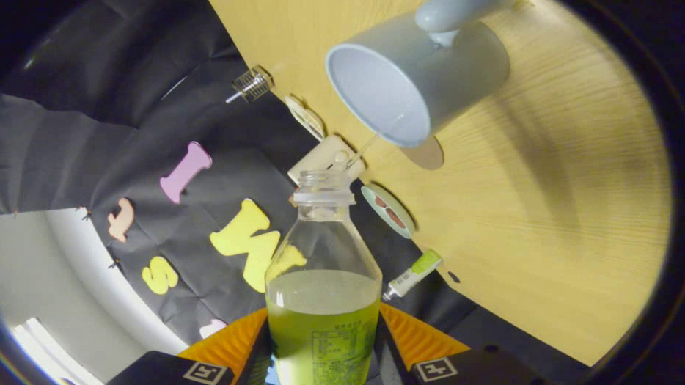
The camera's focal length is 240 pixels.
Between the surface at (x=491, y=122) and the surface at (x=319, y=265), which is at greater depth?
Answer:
The surface at (x=491, y=122)
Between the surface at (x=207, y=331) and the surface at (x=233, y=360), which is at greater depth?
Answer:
The surface at (x=207, y=331)
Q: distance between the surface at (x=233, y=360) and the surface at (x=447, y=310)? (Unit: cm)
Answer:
104.4 cm
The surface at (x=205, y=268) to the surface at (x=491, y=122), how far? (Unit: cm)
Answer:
109.3 cm
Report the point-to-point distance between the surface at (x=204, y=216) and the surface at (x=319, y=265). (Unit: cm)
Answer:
93.8 cm
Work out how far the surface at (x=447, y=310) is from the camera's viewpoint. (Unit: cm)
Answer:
82.6 cm
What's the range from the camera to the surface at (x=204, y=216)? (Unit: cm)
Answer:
84.6 cm
